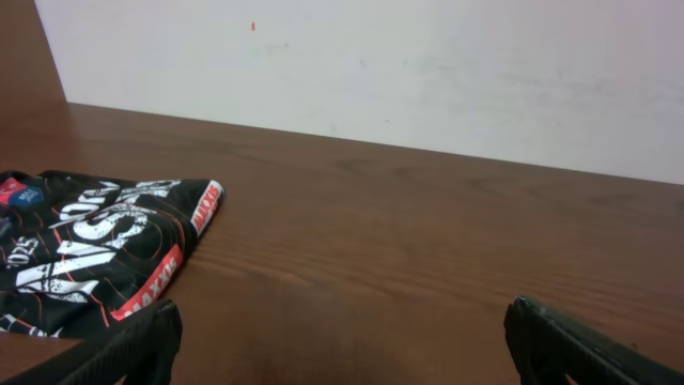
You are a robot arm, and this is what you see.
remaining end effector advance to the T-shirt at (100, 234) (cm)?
Around 16.4 centimetres

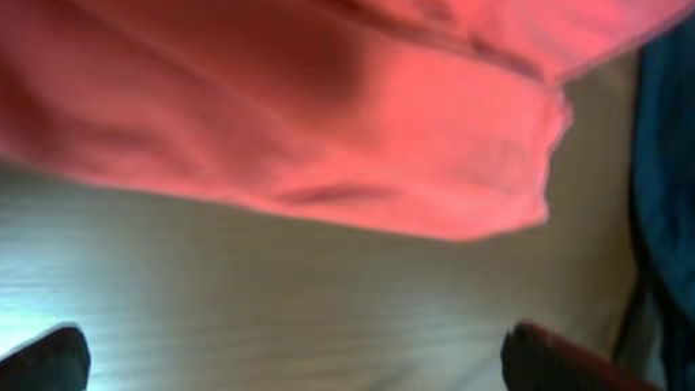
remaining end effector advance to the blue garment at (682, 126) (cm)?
Around 27.1 centimetres

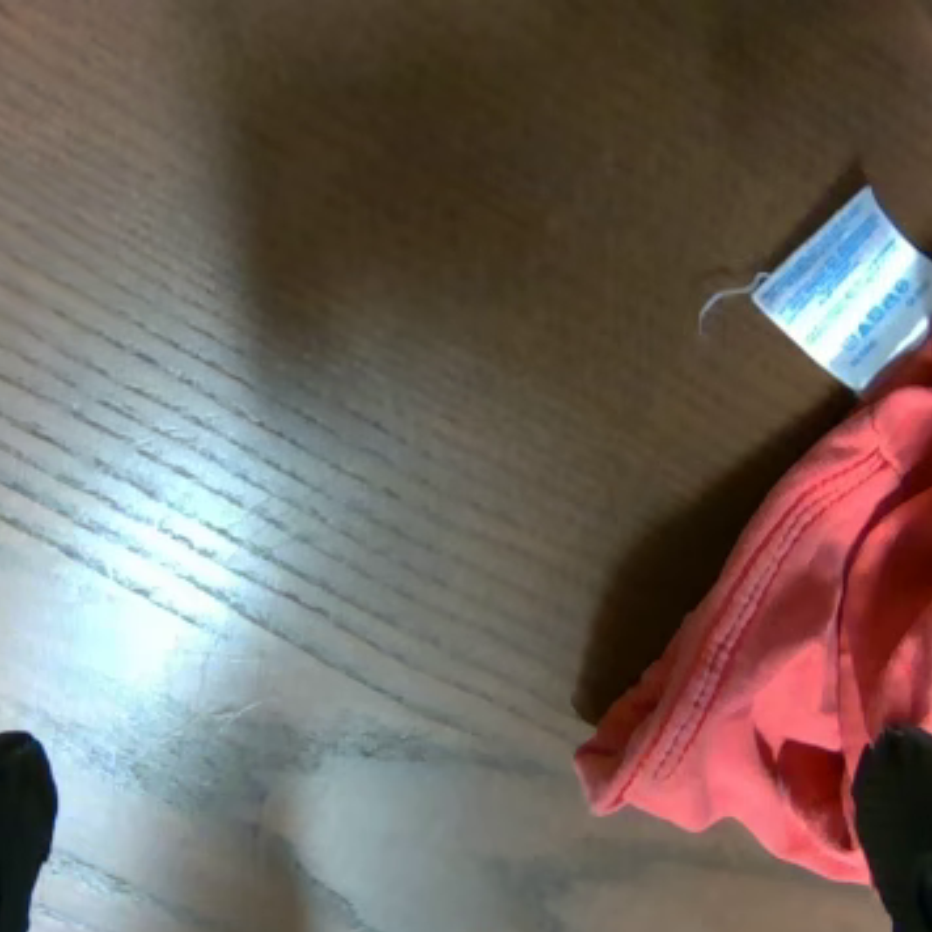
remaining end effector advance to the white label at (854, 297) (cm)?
Around 11.7 centimetres

